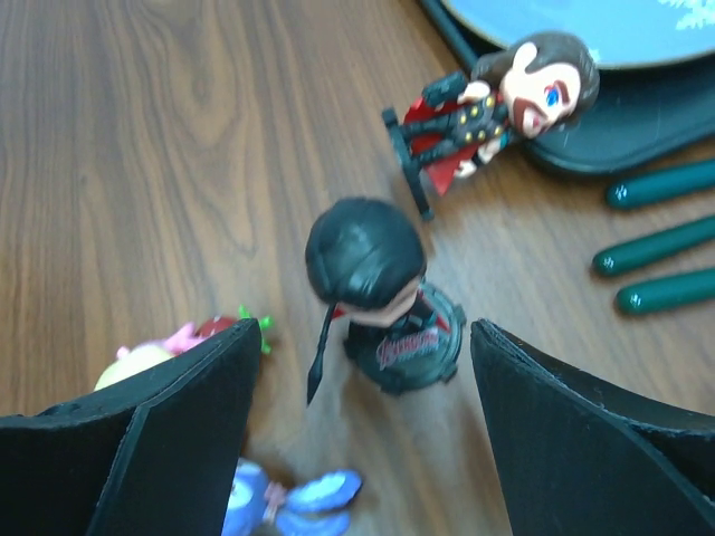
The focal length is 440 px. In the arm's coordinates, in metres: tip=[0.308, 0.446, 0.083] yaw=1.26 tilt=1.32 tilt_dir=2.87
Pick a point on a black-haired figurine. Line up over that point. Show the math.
Black-haired figurine: at (365, 261)
Going straight down, the gripper lands at: (362, 327)
Gap right in the picture ≈ 0.005 m
Gap up in the picture ≈ 0.011 m
Picture right, in the arm's axes = (cos(yaw), sin(yaw)) = (cos(1.26), sin(1.26)) = (0.306, 0.952)
Picture up, in the arm's axes = (-sin(yaw), cos(yaw)) = (-0.952, 0.306)
Move = gap right × picture right + gap up × picture up = 0.005 × (0.306, 0.952) + 0.011 × (-0.952, 0.306) = (-0.009, 0.008) m
New position = tip + move = (0.308, 0.446) + (-0.009, 0.008) = (0.299, 0.454) m
Length of the move = √((-0.009)² + 0.008²) = 0.012 m
Already lined up (within 0.02 m)? 0.012 < 0.02, so yes
